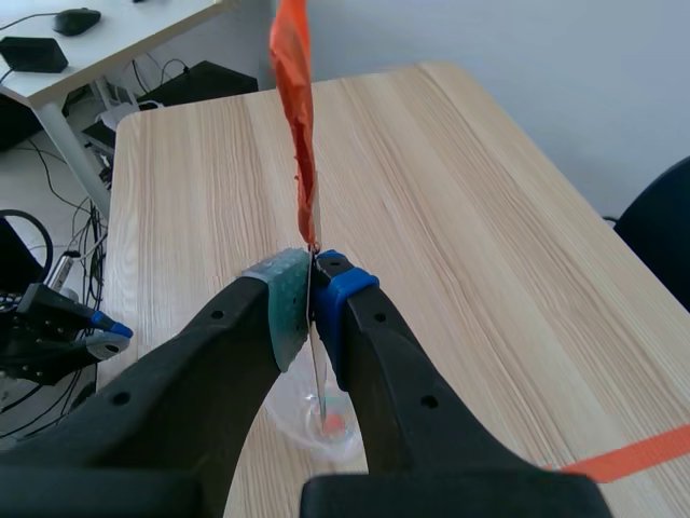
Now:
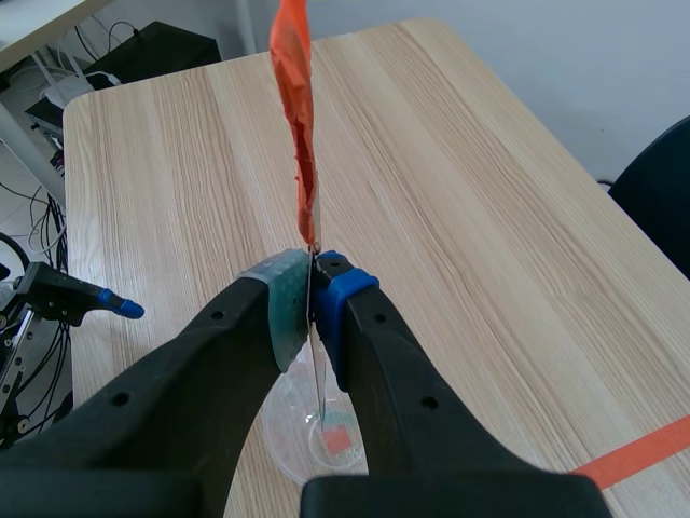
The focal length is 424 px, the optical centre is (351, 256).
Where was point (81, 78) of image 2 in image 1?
[134, 105]
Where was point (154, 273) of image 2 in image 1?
[181, 265]
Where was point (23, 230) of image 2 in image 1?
[62, 241]
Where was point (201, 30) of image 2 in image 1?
[244, 70]
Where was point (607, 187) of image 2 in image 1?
[612, 223]
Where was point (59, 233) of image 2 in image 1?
[96, 243]
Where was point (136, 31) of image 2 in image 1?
[186, 69]
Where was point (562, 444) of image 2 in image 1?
[547, 444]
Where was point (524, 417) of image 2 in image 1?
[512, 417]
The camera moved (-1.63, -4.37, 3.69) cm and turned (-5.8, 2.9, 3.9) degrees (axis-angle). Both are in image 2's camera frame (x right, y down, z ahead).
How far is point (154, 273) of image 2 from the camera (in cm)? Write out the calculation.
Match in image 1: (181, 265)
Lens distortion: small
Without the rotation = (181, 265) rotated by (5.8, -2.9, -3.9) degrees = (155, 234)
Parallax in y = 234 − 273 = -39 px
Pixels from centre = 234 − 256 = -22 px
Depth = (focal length × move down − pixels from centre × move ahead) / parallax = (424 × (-4.37) − (-22) × 3.69) / (-39) = (-1852.88 − (-81.18)) / (-39) = -1771.7 / (-39) = 45.4 cm
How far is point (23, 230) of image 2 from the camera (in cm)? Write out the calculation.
Match in image 1: (62, 241)
Lens distortion: too large to triangulate
Depth by eye ≈ 144.5 cm
